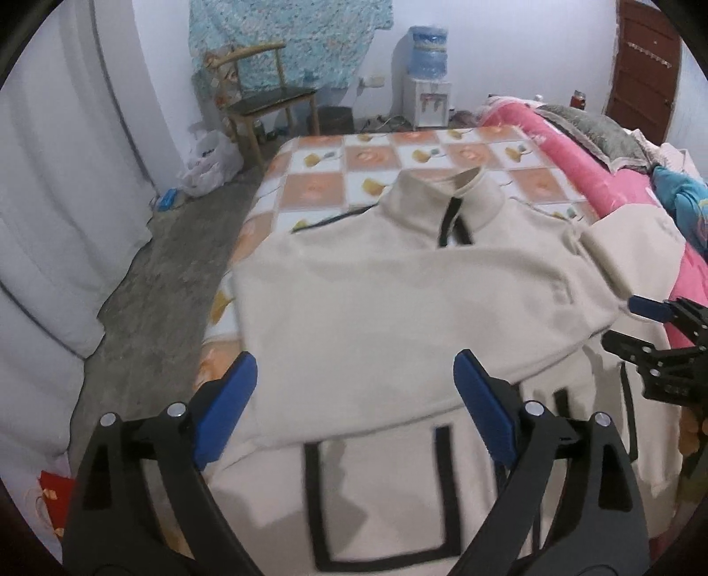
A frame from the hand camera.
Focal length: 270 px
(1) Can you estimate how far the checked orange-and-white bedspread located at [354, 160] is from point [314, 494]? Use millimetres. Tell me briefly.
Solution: About 477 millimetres.
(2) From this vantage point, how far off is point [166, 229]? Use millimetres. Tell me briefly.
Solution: Approximately 1161 millimetres.
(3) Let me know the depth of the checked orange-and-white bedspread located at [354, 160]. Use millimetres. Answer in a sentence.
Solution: The depth is 449 millimetres.
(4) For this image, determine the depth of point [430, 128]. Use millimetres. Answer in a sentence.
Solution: I'd say 1621 millimetres.
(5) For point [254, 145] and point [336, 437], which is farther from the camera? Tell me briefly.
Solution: Point [254, 145], I'd say.
